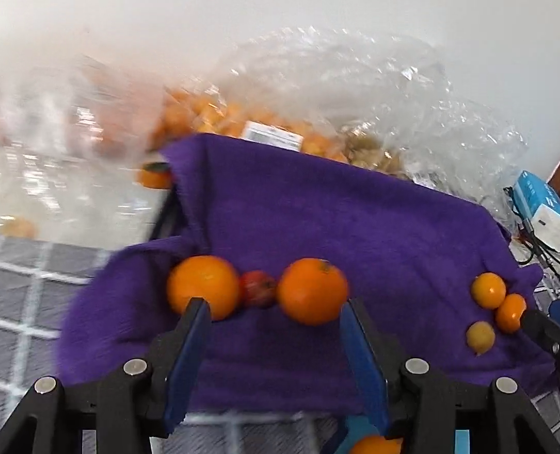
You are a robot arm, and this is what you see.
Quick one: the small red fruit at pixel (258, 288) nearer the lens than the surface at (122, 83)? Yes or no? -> Yes
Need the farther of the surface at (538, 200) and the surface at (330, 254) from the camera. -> The surface at (538, 200)
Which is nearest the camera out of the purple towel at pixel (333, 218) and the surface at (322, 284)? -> The surface at (322, 284)
